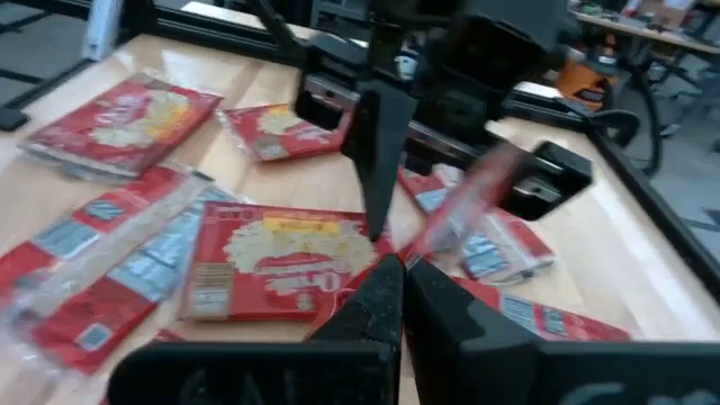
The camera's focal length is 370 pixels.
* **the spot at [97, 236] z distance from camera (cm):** 25.6
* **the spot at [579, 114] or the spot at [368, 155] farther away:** spot at [579, 114]
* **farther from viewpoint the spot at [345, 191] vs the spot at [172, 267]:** spot at [345, 191]
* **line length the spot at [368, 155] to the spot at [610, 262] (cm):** 32.4
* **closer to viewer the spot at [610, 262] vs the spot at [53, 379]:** spot at [53, 379]
